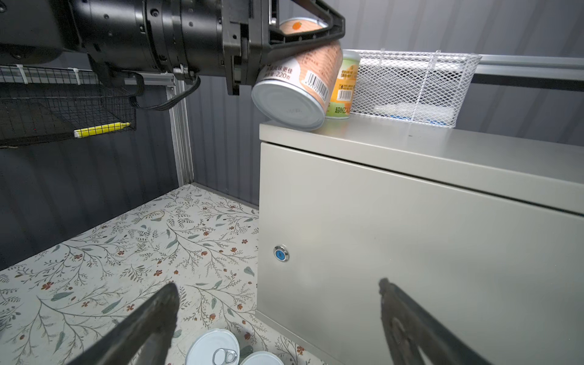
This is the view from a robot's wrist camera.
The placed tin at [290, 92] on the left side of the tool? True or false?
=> False.
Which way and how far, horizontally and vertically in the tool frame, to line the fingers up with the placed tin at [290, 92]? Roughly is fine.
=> 0.01m right, then 0.07m up.
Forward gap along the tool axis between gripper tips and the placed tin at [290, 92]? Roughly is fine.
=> About 0.12m.
